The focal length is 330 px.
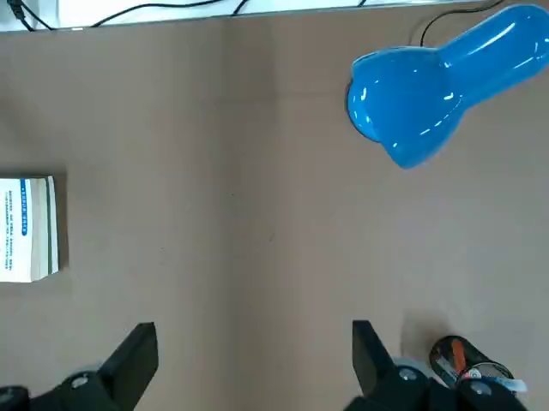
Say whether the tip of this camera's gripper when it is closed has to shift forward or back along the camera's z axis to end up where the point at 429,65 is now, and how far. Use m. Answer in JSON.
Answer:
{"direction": "forward", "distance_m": 0.095}

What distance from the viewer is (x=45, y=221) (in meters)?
0.56

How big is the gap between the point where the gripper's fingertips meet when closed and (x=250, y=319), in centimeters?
45.5

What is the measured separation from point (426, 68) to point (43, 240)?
61.1 centimetres

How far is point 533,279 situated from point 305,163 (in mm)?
446

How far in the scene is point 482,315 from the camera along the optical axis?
58.0 centimetres

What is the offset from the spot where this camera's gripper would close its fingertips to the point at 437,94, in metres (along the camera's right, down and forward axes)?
(0.133, -0.141, 0.098)

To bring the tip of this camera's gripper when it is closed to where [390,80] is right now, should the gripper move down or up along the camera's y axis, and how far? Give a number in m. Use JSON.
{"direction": "up", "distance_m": 0.154}

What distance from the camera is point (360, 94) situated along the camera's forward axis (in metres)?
0.27

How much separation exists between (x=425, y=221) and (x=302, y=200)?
215mm

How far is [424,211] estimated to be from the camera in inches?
22.49

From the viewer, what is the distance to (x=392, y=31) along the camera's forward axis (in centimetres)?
55.5

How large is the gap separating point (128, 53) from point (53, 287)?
0.43 m

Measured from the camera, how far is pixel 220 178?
1.880 ft

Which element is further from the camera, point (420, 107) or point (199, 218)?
point (199, 218)

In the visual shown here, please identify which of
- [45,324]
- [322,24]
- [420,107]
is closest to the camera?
[420,107]

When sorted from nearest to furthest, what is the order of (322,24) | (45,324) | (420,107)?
(420,107) → (322,24) → (45,324)

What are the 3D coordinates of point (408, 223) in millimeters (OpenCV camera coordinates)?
(230, 28, 573)

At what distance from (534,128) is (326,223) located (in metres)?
0.39

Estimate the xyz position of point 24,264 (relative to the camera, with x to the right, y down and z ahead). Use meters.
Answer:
(-0.404, 0.092, 0.529)

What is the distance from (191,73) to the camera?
564mm

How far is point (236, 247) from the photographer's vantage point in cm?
57.9

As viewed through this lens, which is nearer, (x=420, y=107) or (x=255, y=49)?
(x=420, y=107)

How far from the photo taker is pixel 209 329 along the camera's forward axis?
1.928 feet

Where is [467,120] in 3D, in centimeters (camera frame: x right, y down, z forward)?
(32.6, -14.8, 56.2)

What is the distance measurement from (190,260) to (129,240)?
0.371 feet
